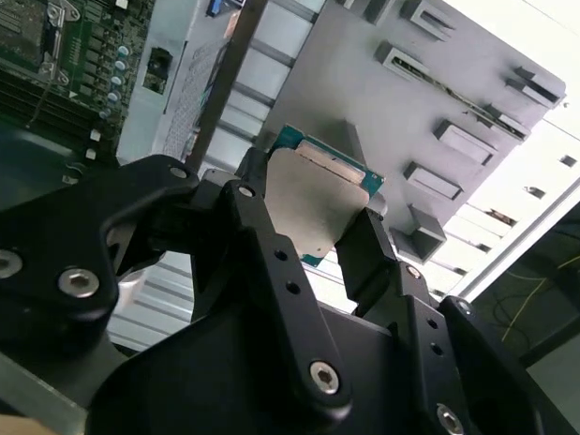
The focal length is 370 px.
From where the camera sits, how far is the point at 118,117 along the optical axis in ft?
1.090

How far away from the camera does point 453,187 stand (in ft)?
1.183

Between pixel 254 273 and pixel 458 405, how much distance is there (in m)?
0.050

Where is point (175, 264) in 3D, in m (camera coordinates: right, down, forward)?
(-0.139, 0.057, 0.448)

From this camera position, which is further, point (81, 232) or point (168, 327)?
point (168, 327)

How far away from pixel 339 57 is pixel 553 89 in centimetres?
17.4

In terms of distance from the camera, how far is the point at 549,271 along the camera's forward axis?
1.426 meters

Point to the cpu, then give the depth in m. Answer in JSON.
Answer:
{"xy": [320, 202], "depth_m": 0.151}

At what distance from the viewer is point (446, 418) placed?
2.71 inches

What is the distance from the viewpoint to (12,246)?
6.2cm

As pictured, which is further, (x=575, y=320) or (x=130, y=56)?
(x=575, y=320)

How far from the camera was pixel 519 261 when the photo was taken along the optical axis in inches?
55.30

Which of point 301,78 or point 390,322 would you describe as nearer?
point 390,322

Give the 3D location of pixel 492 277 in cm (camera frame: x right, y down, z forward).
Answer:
(24.0, 7.1, 44.1)

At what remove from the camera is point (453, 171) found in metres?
0.362

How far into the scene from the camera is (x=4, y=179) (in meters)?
0.287

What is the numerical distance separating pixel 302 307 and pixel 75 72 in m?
0.332

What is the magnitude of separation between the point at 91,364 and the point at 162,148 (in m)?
0.166
